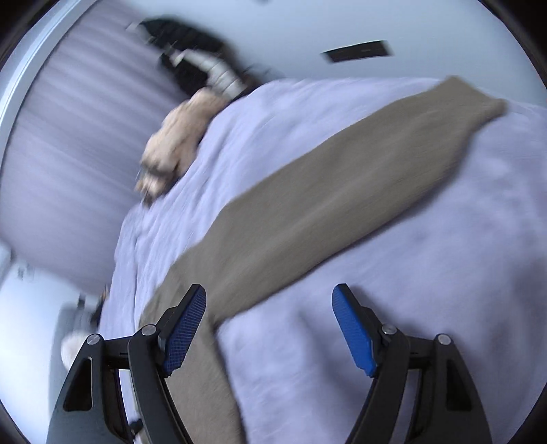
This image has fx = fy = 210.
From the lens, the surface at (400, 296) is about nine centimetres away.
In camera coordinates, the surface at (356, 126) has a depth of seventeen centimetres.
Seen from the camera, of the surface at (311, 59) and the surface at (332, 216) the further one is the surface at (311, 59).
